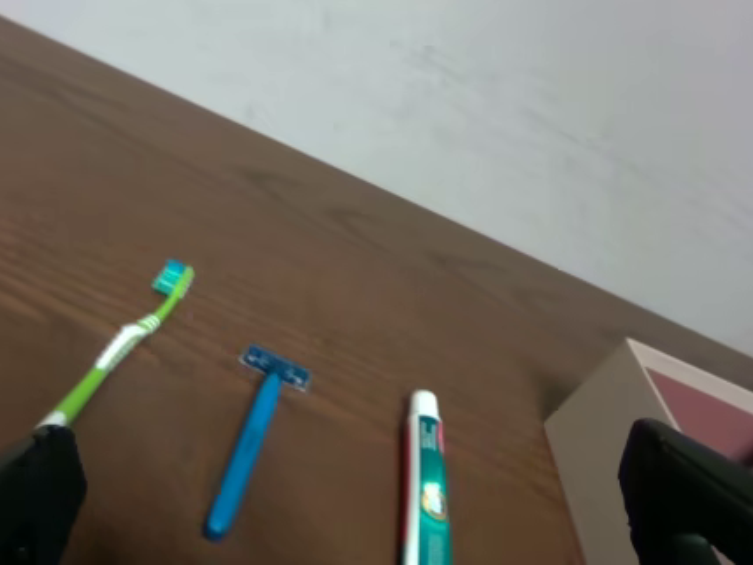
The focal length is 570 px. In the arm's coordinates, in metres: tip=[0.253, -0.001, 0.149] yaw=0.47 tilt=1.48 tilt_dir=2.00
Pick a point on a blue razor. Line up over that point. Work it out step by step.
Blue razor: pixel (285, 372)
Where the gripper would land: below the image
Gap right in the image ≈ 0.040 m
Gap up in the image ≈ 0.179 m
Image right, in the arm's axes = (cos(yaw), sin(yaw)) = (cos(0.47), sin(0.47)) = (0.892, 0.453)
Image up, in the arm's axes = (-sin(yaw), cos(yaw)) = (-0.453, 0.892)
Move = gap right × image right + gap up × image up = 0.040 × (0.892, 0.453) + 0.179 × (-0.453, 0.892) = (-0.045, 0.178) m
Goal = tip + move = (0.253, -0.001) + (-0.045, 0.178) = (0.208, 0.177) m
Distance to move = √((-0.045)² + 0.178²) = 0.184 m
Already lined up (within 0.02 m)? 0.184 ≥ 0.02, so no
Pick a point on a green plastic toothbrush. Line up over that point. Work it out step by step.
Green plastic toothbrush: pixel (176, 278)
Where the gripper would land: below the image
Gap right in the image ≈ -0.037 m
Gap up in the image ≈ 0.225 m
Image right, in the arm's axes = (cos(yaw), sin(yaw)) = (cos(0.47), sin(0.47)) = (0.892, 0.453)
Image up, in the arm's axes = (-sin(yaw), cos(yaw)) = (-0.453, 0.892)
Move = gap right × image right + gap up × image up = -0.037 × (0.892, 0.453) + 0.225 × (-0.453, 0.892) = (-0.135, 0.184) m
Goal = tip + move = (0.253, -0.001) + (-0.135, 0.184) = (0.118, 0.183) m
Distance to move = √((-0.135)² + 0.184²) = 0.228 m
Already lined up (within 0.02 m)? 0.228 ≥ 0.02, so no
